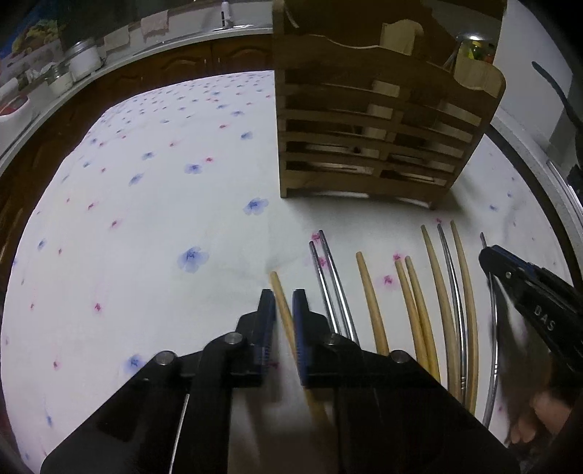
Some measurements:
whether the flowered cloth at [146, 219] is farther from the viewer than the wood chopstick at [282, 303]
Yes
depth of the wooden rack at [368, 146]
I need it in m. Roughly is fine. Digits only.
0.12
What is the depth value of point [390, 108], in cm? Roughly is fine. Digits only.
10
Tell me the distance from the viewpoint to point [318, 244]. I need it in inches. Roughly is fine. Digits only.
6
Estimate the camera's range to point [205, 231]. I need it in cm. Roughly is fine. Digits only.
15
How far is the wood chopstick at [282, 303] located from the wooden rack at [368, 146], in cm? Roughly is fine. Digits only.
11
